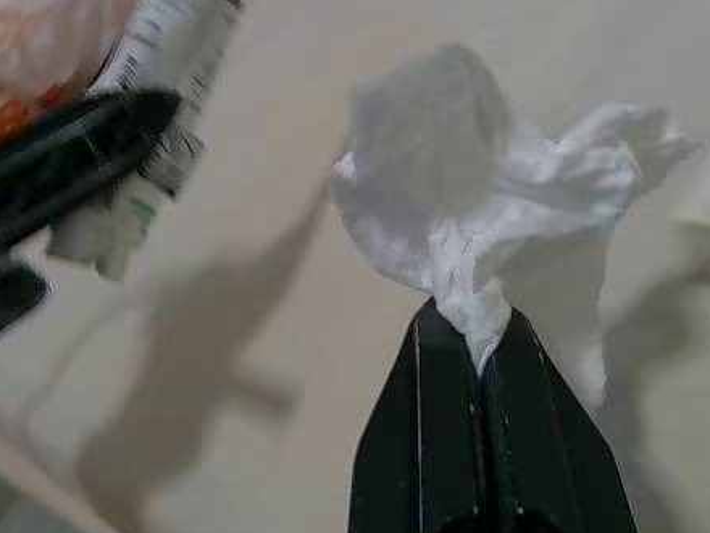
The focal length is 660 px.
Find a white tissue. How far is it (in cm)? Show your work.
Location: (452, 193)
Endpoints: (396, 70), (573, 242)
Span in pixels = sqrt((573 - 396)^2 + (242 - 70)^2) = 247 px
Physical span: about 3.9 cm
Depth = focal length * physical span / span in pixels = 660 * 3.9 / 247 = 10.4 cm
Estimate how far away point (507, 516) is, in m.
0.064
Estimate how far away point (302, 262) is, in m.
0.256
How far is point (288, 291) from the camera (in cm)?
25.1
